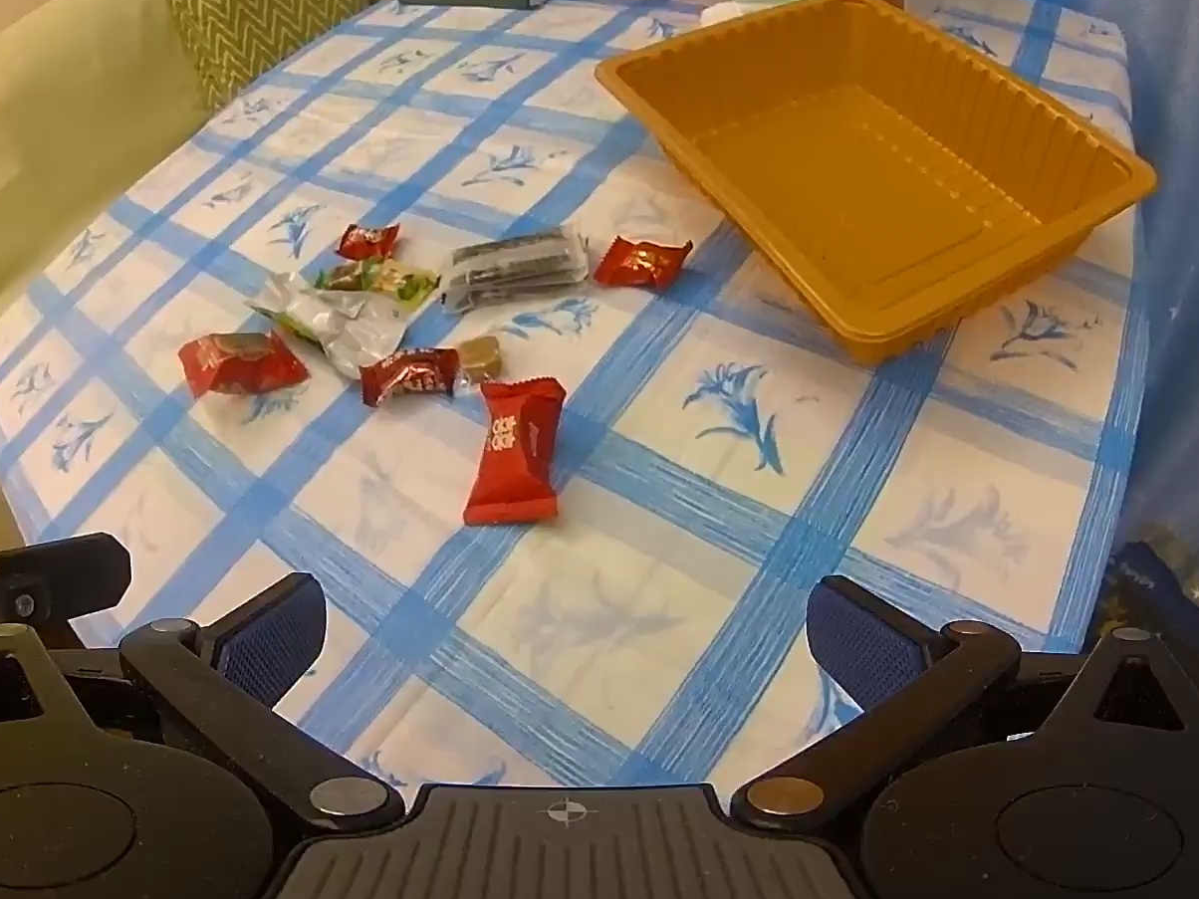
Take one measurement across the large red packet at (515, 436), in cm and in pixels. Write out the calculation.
Real size ≈ 6.1 cm
Endpoints: (509, 522), (519, 382)
Apparent size = sqrt((519 - 509)^2 + (522 - 382)^2) = 140 px
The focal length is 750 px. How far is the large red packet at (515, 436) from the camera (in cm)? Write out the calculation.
Distance = focal length * real size / apparent size = 750 * 6.1 / 140 = 32.7 cm
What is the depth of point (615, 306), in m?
0.394
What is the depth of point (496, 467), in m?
0.317
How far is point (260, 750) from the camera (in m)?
0.062
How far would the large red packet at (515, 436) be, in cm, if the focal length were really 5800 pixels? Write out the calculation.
Distance = focal length * real size / apparent size = 5800 * 6.1 / 140 = 252.7 cm
